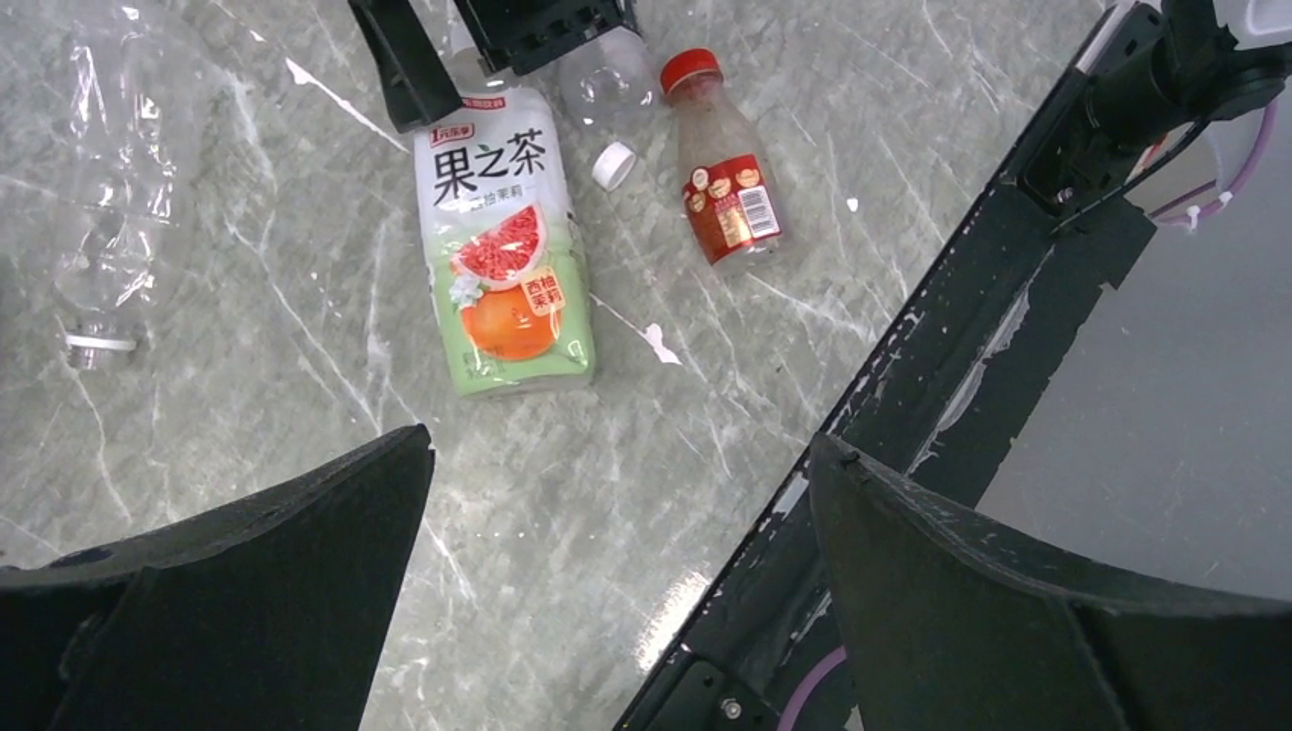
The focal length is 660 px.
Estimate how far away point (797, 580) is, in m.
0.431
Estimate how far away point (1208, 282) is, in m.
0.504
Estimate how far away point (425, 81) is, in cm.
30.2
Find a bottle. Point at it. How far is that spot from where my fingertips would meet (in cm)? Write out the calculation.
Where the fingertips would meet: at (617, 447), depth ≈ 14.9 cm
Bottle: at (729, 183), depth ≈ 40.7 cm
Ahead = object depth − fingertip depth = 40.7 − 14.9 = 25.8 cm
Right of the fingertips ≈ 5.9 cm
Down from the fingertips ≈ -13.3 cm
Straight-line distance = √(ahead² + right² + down²) = √(25.8² + 5.9² + (-13.3)²) = 29.6 cm
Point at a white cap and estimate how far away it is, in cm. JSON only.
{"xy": [616, 160], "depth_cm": 42.2}
